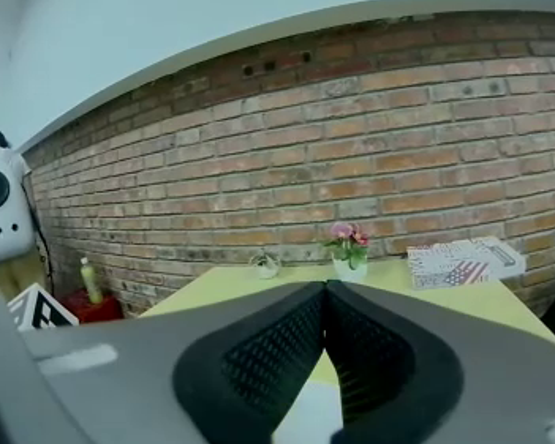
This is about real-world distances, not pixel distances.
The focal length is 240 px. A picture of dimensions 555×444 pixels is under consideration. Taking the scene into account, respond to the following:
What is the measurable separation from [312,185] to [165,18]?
0.717m

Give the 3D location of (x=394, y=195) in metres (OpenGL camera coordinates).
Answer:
(0.314, 0.065, -0.594)

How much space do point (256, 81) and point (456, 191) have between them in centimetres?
67.5

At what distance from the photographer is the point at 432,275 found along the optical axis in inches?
17.38

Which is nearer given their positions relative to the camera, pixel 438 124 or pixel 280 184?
pixel 438 124

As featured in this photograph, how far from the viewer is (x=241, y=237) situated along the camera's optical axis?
0.802m

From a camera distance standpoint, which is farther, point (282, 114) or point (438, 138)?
point (282, 114)

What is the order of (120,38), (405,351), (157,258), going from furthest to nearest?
(157,258) > (120,38) > (405,351)

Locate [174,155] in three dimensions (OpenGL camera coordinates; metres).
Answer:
(-0.378, 0.225, -0.837)

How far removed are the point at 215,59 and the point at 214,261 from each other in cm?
69.4

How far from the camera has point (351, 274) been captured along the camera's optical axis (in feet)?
1.815

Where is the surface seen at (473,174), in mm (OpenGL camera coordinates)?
(520, 106, -498)

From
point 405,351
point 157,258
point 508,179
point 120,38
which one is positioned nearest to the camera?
point 405,351

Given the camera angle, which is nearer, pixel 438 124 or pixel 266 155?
pixel 438 124

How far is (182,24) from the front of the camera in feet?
1.840

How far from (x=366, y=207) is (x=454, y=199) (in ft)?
0.819

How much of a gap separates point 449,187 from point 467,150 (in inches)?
4.43

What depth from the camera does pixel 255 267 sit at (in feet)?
2.258

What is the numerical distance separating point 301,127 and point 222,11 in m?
0.404

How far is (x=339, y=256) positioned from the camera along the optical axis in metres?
0.551

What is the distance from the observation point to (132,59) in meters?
0.660

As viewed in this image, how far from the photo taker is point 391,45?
49.0 cm

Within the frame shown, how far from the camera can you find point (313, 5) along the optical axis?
0.422 meters
